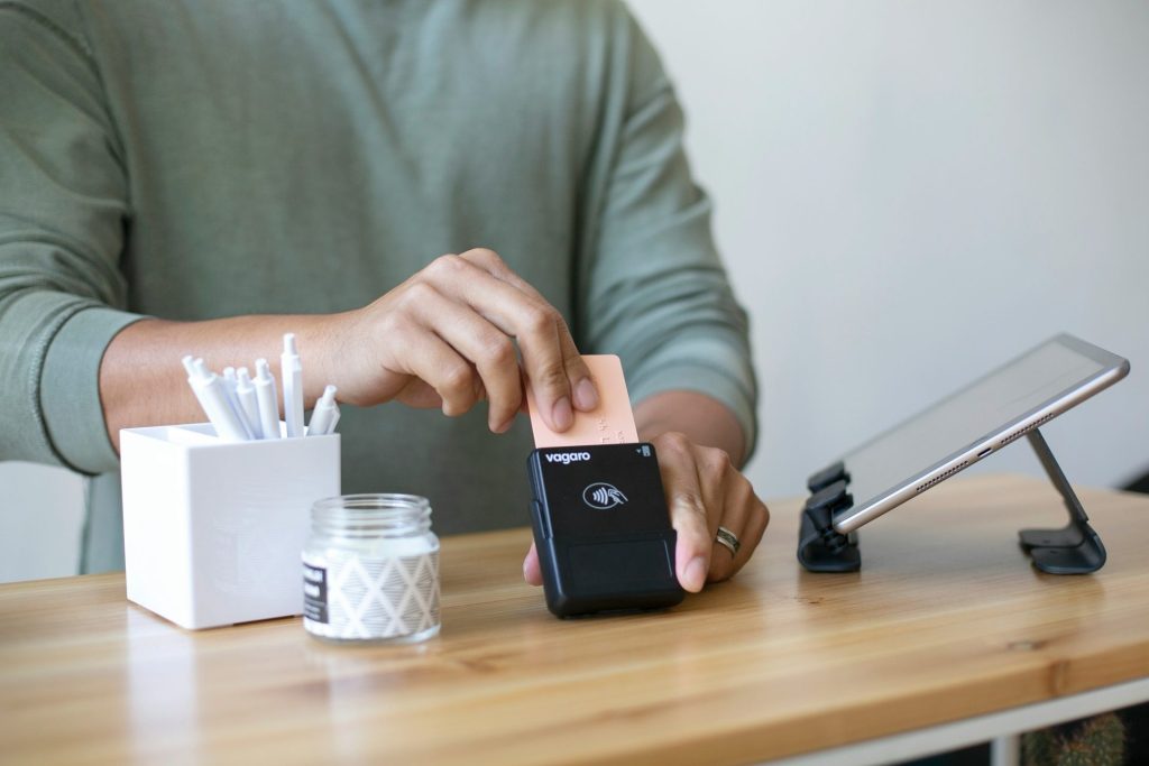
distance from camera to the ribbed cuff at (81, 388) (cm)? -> 99.5
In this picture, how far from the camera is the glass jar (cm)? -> 78.8
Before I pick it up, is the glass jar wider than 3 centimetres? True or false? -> True
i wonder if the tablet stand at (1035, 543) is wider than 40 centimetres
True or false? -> False
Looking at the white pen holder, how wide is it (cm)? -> 10.3
